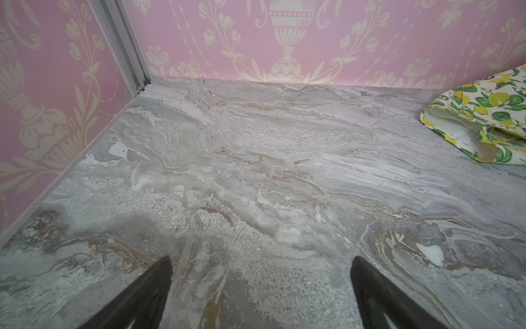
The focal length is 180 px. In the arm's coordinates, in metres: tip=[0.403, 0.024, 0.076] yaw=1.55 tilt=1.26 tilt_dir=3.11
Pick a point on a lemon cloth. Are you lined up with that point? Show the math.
Lemon cloth: at (477, 114)
Going straight down, the gripper lands at: (256, 299)
Gap right in the picture ≈ 0.353 m
Gap up in the picture ≈ 0.224 m
Picture right, in the arm's axes = (cos(yaw), sin(yaw)) = (cos(1.55), sin(1.55)) = (0.021, 1.000)
Picture up, in the arm's axes = (-sin(yaw), cos(yaw)) = (-1.000, 0.021)
Move = gap right × picture right + gap up × picture up = 0.353 × (0.021, 1.000) + 0.224 × (-1.000, 0.021) = (-0.217, 0.358) m
New position = tip + move = (0.403, 0.024) + (-0.217, 0.358) = (0.186, 0.382) m
Distance to move = √((-0.217)² + 0.358²) = 0.419 m
Lined up (within 0.02 m)? 0.419 ≥ 0.02, so no
